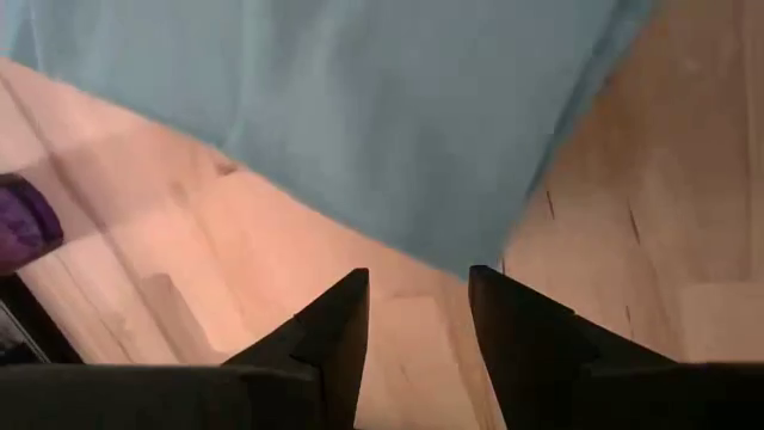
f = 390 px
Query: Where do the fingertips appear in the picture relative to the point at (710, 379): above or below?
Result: above
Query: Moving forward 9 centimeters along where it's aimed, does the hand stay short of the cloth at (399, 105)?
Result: no
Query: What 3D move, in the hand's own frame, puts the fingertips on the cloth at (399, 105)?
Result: 0.5 centimeters to the left; 4.7 centimeters up; 4.3 centimeters forward
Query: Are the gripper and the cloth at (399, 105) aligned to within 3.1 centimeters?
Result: no
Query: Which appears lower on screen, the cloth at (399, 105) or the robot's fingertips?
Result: the robot's fingertips
